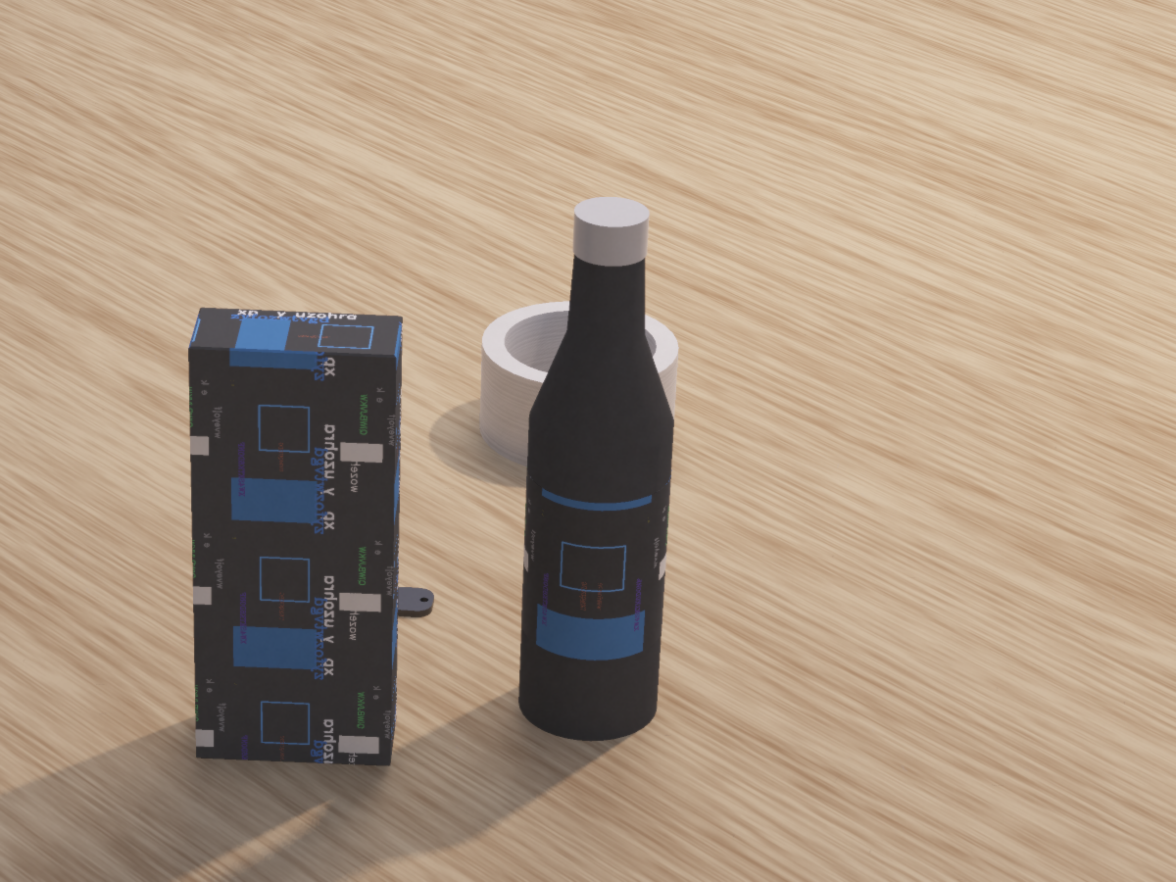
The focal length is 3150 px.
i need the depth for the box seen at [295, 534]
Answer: 1.26 m
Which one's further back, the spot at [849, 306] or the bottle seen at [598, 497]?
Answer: the spot at [849, 306]
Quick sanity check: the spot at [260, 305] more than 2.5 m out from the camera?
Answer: no
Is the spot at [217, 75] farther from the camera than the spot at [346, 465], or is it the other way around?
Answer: the spot at [217, 75]
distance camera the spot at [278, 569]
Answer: 1.27 m
